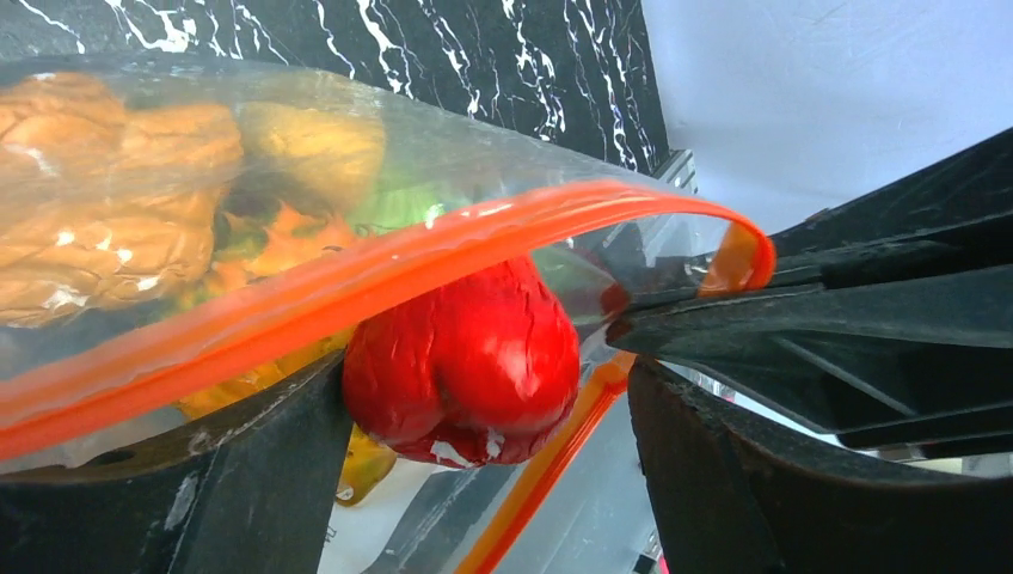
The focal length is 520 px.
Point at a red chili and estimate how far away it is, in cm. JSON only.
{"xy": [462, 361], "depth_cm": 10.4}
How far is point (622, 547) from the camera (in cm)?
75.8
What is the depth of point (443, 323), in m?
0.108
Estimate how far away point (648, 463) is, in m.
0.127
